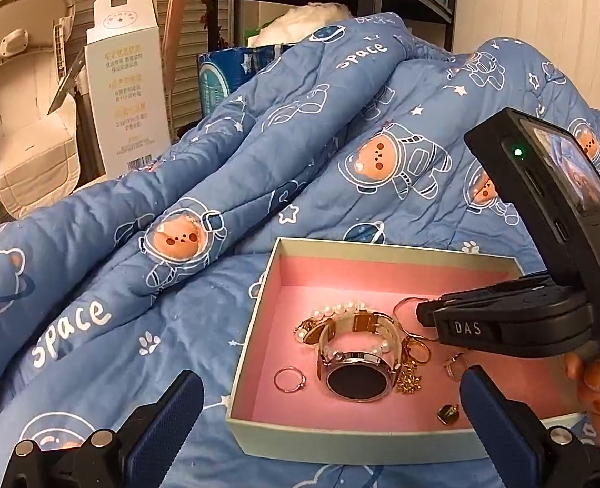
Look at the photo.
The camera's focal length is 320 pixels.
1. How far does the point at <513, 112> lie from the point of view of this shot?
It's 10.8 centimetres away.
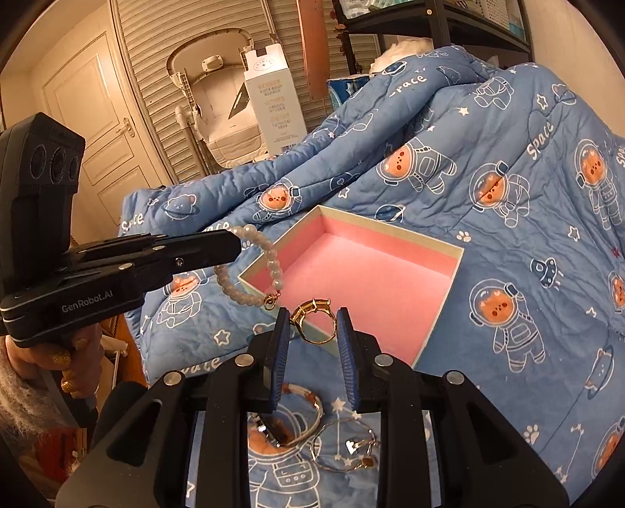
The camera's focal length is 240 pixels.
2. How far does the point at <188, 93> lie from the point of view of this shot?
It's 93.1 centimetres away.
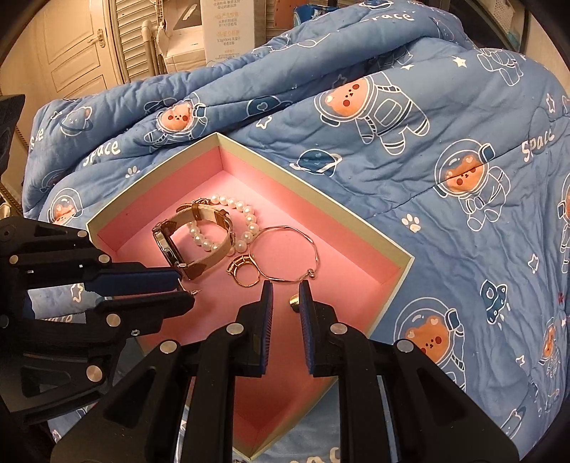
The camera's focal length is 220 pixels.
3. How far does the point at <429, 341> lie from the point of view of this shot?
It's 13.1 centimetres away.
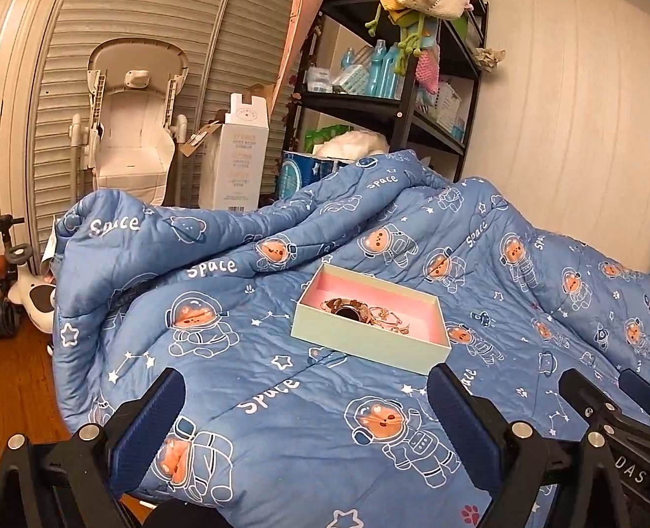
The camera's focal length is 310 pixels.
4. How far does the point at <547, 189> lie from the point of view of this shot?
It's 117.6 centimetres away.
